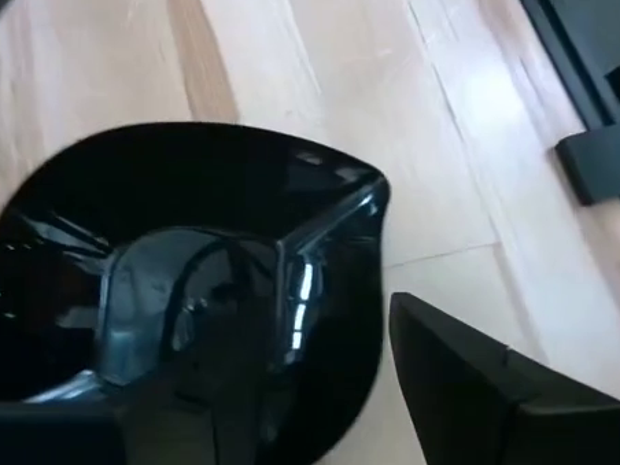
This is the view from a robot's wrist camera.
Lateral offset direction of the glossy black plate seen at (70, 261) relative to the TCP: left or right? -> left
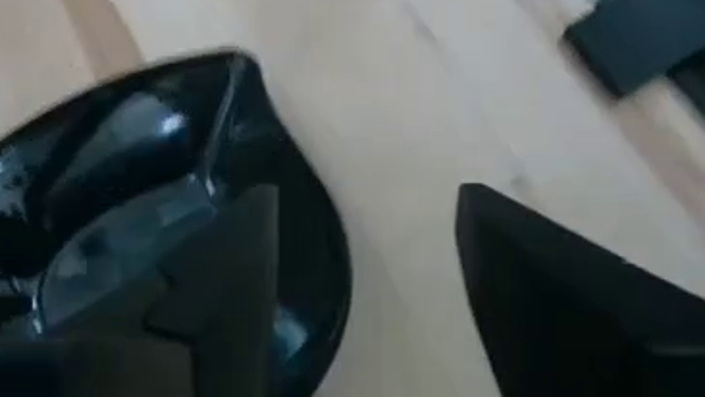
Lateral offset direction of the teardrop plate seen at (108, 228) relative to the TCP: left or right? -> left
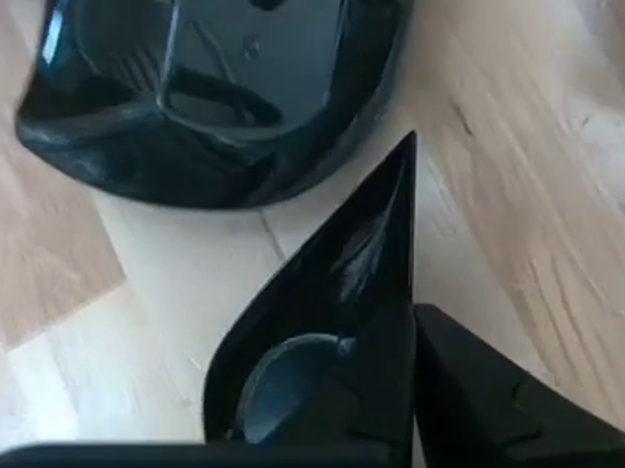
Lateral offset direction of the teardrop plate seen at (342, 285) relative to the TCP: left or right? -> left
